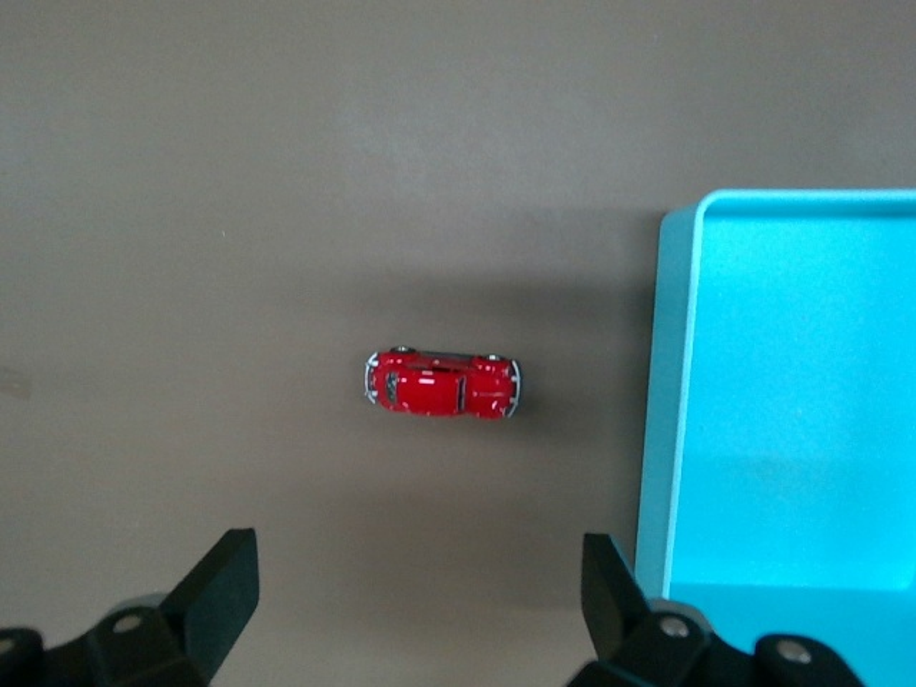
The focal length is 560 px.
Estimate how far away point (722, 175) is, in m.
0.386
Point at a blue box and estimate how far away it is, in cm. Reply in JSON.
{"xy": [777, 508], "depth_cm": 43.6}
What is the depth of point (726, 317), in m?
0.406
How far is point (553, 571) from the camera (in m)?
0.464
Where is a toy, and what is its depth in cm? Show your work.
Position in the image: (421, 382)
Endpoints: (366, 376), (519, 391)
Size in the image = sqrt((519 - 366)**2 + (391 - 376)**2) = 154 px
True size ~ 11.6 cm
Distance from the camera = focal length * true size / size in the image = 560 * 11.6 / 154 = 42.2 cm
